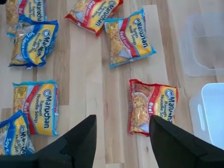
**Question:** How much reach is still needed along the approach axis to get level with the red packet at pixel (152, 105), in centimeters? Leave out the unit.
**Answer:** 26.8

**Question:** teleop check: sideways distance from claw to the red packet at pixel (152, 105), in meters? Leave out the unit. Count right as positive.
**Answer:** 0.096

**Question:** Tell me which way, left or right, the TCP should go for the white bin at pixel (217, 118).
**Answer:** right

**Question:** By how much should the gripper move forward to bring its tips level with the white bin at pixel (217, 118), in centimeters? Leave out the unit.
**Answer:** 27.0

